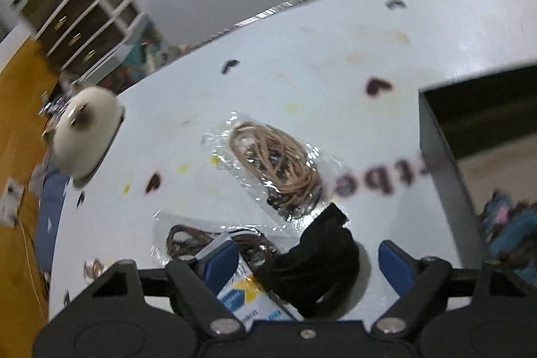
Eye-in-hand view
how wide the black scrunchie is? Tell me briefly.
About 0.063 m.

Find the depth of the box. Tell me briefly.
About 0.201 m.

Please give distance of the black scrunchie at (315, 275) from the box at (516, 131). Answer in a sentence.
My estimate is 0.210 m.

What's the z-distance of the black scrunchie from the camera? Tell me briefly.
Approximately 0.174 m.

